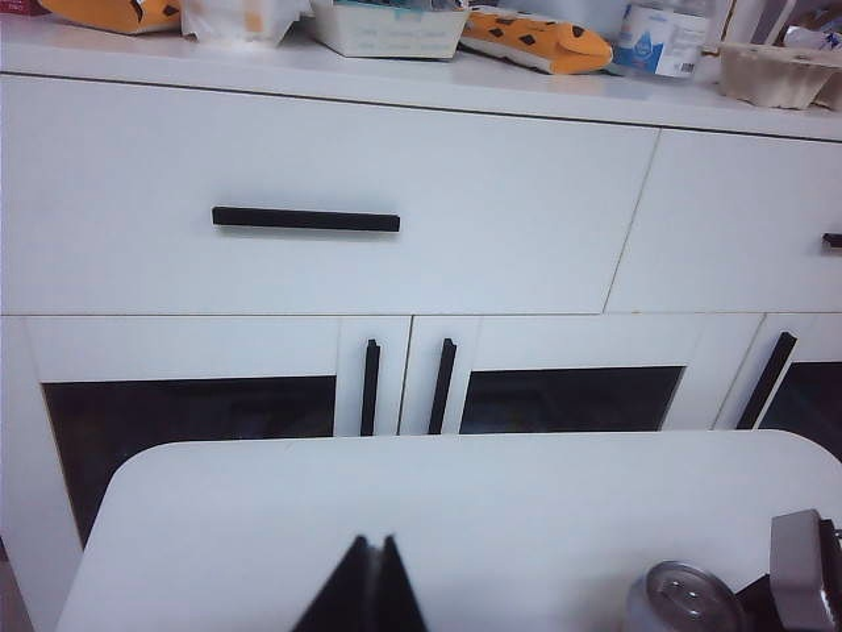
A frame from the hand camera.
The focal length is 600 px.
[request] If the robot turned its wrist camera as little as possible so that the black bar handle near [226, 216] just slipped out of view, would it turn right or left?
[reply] right
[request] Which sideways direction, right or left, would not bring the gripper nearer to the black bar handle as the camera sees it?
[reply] right
